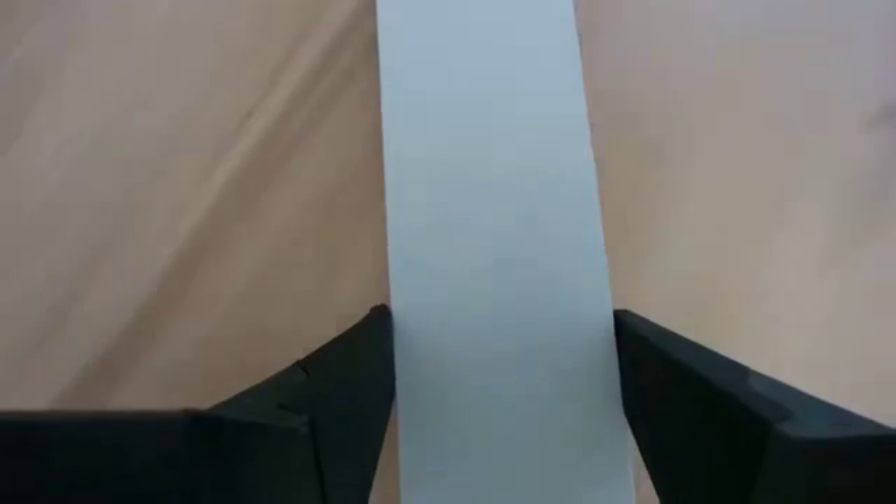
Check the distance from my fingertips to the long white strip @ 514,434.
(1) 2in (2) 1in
2
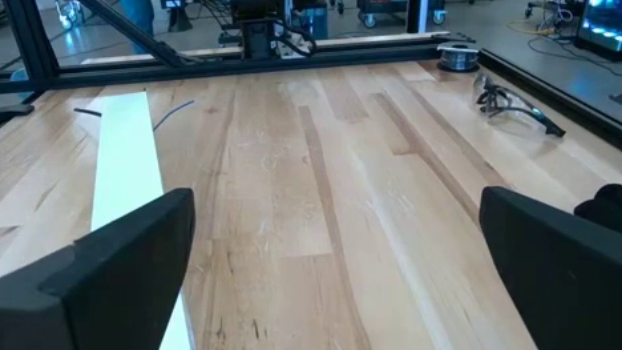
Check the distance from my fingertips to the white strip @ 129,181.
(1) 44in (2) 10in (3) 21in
2
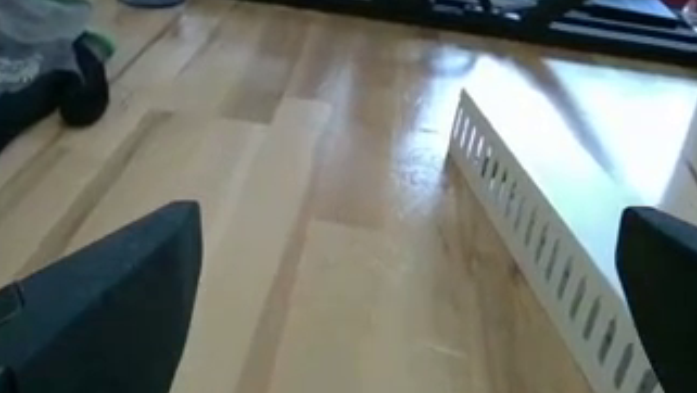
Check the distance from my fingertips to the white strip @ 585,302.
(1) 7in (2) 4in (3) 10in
3
